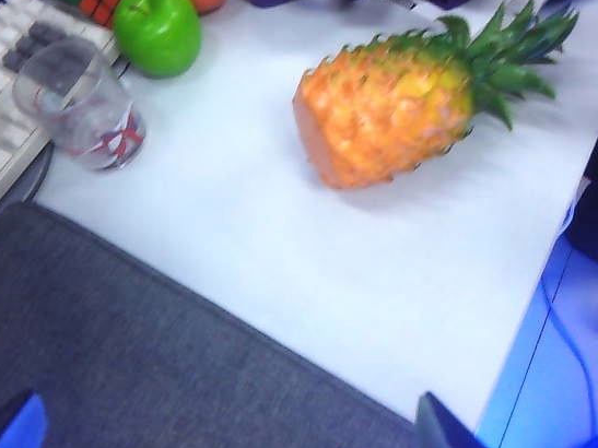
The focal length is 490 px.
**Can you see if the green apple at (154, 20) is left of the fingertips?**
Yes

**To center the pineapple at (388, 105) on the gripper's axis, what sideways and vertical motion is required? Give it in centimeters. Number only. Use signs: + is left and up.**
(-8.0, -2.3)

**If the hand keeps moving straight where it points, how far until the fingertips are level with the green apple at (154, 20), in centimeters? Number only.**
39.7

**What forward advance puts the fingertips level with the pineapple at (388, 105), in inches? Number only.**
9.6

